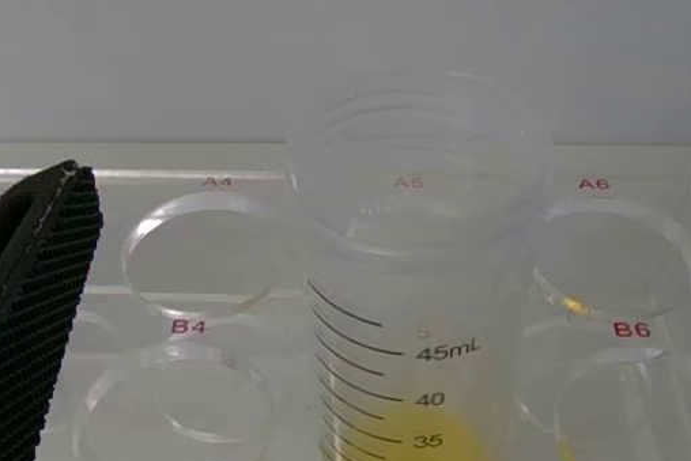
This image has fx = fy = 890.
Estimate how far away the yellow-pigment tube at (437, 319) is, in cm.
11.2
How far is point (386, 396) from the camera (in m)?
0.112
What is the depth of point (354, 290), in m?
0.102
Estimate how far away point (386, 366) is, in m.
0.108
